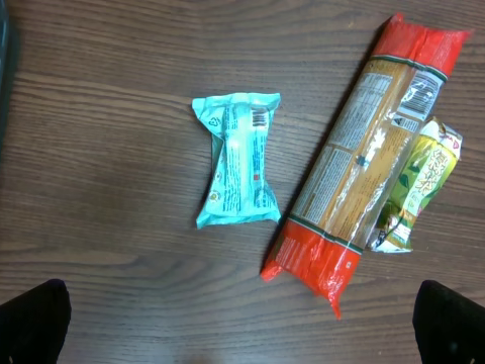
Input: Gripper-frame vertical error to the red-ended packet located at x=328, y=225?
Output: You'd move 9.5 centimeters down.
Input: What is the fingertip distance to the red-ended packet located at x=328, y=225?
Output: Around 22.1 centimeters, I'd say.
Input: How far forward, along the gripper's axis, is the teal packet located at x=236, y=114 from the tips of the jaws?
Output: 22.8 centimeters forward.
